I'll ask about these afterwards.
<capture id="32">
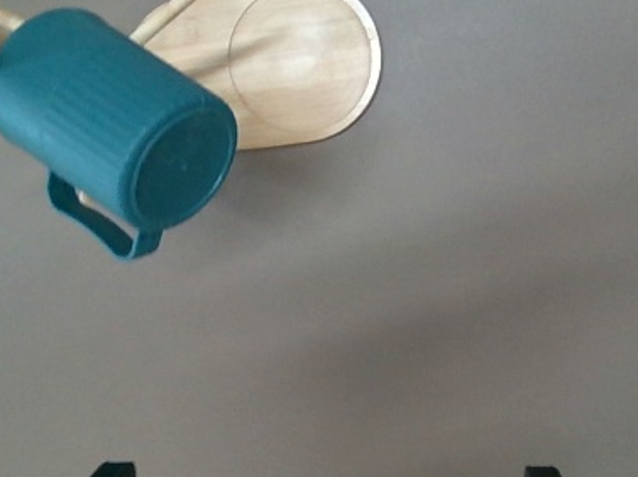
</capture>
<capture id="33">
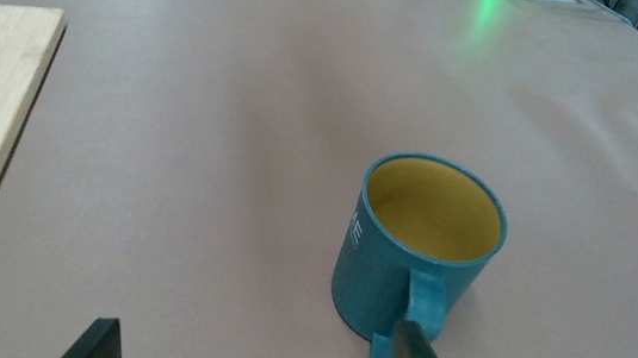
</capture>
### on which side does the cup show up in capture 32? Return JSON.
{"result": "left"}

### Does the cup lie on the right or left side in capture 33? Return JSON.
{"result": "right"}

